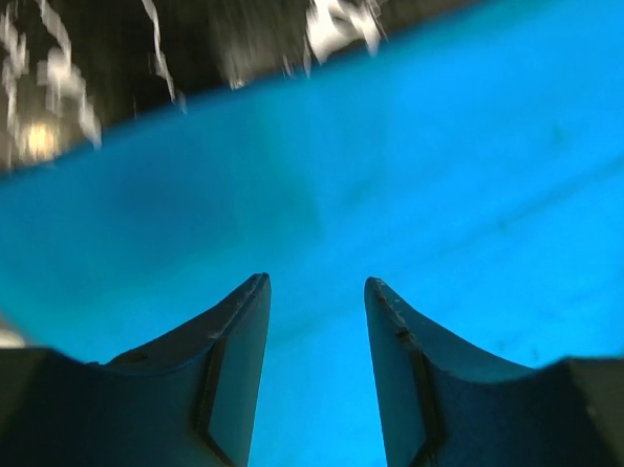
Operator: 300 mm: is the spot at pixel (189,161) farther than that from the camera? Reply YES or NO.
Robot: NO
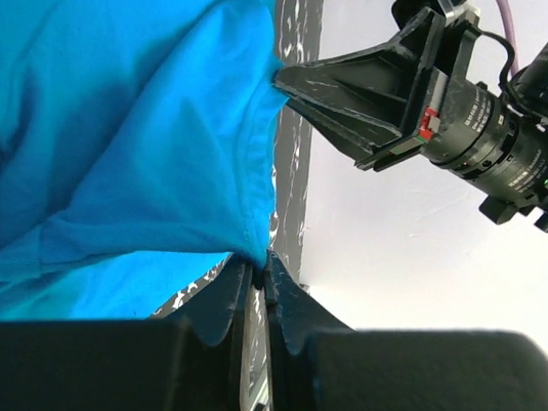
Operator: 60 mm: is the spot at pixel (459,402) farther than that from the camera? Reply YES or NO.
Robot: NO
